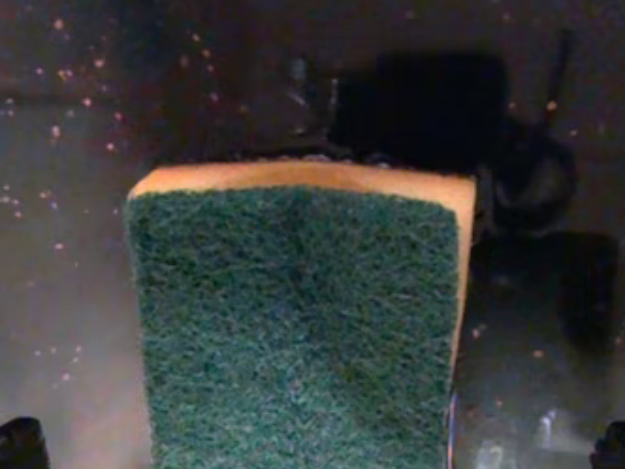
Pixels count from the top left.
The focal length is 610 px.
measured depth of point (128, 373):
127 mm.
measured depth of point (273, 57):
111 mm.
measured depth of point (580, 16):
102 mm.
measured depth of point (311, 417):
98 mm.
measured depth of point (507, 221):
110 mm.
